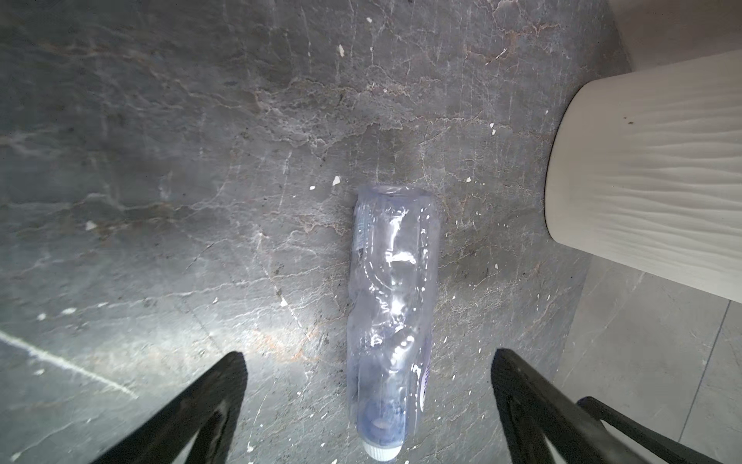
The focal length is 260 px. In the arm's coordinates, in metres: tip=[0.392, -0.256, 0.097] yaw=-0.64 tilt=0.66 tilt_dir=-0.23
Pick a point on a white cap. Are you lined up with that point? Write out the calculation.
White cap: at (369, 448)
Going straight down, the gripper lands at: (290, 282)
Error right in the image ≈ 0.034 m
Error up in the image ≈ -0.109 m
Image right, in the arm's axes = (cos(yaw), sin(yaw)) = (cos(-0.64), sin(-0.64)) = (0.802, -0.597)
Image up, in the arm's axes = (-sin(yaw), cos(yaw)) = (0.597, 0.802)
Move = error right × image right + error up × image up = 0.034 × (0.802, -0.597) + (-0.109) × (0.597, 0.802) = (-0.038, -0.108) m
Goal = tip + move = (0.392, -0.256) + (-0.038, -0.108) = (0.354, -0.364) m
Length of the move = √((-0.038)² + (-0.108)²) = 0.114 m
Lined up (within 0.02 m)? 0.114 ≥ 0.02, so no
